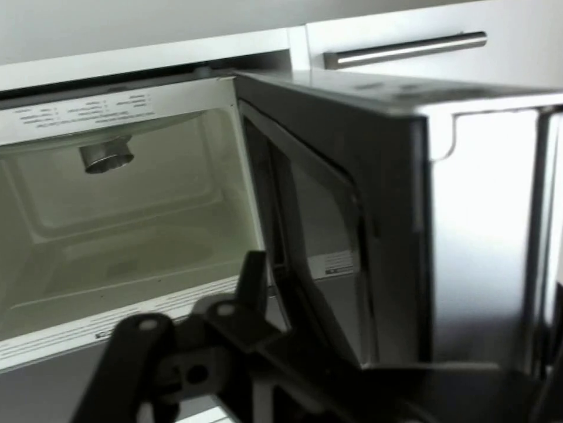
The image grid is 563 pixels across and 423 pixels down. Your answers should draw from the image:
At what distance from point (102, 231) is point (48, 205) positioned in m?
0.09

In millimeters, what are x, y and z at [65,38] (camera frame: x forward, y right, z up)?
(672, -328, 263)

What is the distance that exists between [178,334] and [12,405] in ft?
1.47

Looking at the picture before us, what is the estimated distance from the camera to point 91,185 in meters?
0.73

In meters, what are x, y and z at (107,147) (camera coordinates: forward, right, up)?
(0.474, -0.187, 0.069)

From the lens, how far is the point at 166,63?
1.310 feet

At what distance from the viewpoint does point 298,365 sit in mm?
86

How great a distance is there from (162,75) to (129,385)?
402 millimetres

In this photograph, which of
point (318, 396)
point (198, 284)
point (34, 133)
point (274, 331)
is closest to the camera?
point (318, 396)

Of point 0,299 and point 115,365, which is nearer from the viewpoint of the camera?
point 115,365

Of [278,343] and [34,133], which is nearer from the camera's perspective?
[278,343]

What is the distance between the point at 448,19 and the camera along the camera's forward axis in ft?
1.46

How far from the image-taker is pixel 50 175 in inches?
27.71

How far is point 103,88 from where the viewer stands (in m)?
0.42

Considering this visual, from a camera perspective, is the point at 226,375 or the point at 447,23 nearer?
the point at 226,375

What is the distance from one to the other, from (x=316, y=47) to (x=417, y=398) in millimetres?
394

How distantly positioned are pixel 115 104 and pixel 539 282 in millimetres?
409

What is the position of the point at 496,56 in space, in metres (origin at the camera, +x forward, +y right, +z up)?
(0.483, 0.246, 0.177)

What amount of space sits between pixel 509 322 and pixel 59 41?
0.75 m

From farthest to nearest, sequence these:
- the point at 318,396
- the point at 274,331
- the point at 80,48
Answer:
the point at 80,48 → the point at 274,331 → the point at 318,396

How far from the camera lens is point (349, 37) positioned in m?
0.43

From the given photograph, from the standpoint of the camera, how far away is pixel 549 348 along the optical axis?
11.1 centimetres

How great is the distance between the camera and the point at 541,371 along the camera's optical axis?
0.366 feet
